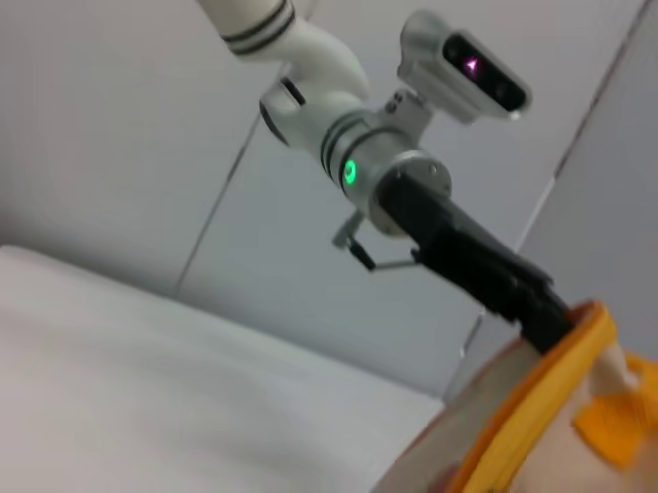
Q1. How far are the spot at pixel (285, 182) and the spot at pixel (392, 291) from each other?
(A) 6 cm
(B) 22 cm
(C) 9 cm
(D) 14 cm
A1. B

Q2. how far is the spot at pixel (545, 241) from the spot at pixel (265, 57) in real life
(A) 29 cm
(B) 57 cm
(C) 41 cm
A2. B

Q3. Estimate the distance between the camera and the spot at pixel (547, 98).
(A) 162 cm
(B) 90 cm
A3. B

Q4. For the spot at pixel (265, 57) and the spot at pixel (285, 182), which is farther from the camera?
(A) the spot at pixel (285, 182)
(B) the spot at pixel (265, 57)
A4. A

